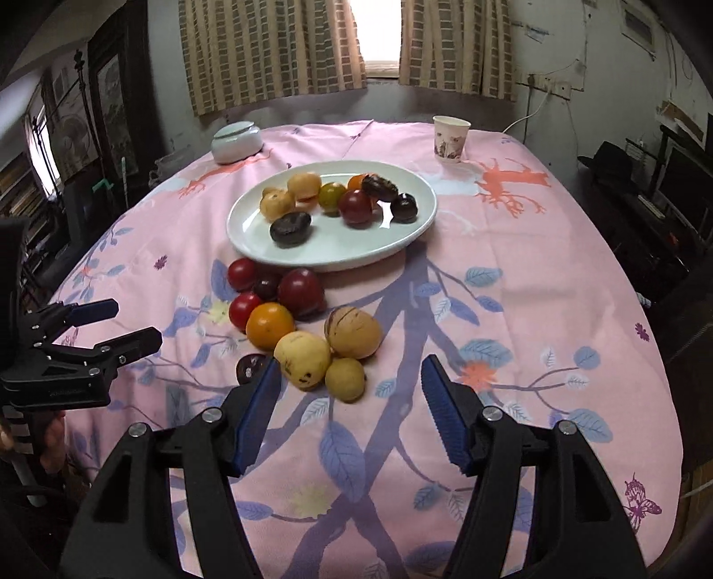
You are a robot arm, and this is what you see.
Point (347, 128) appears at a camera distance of 0.643 meters.
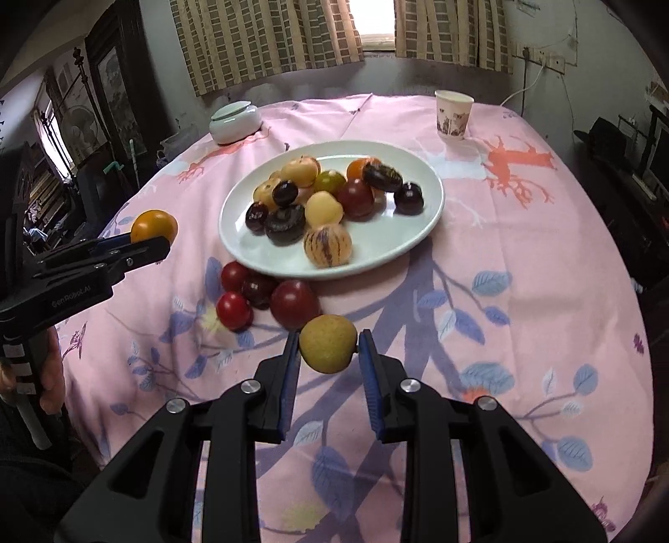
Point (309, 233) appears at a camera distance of 0.217 meters.
